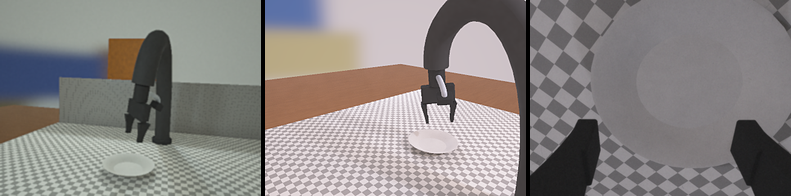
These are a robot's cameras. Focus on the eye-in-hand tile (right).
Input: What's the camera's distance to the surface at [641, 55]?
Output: ~0.186 meters
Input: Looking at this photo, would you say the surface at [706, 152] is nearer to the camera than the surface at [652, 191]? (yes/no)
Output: yes
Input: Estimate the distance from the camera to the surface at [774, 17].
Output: ~0.149 meters
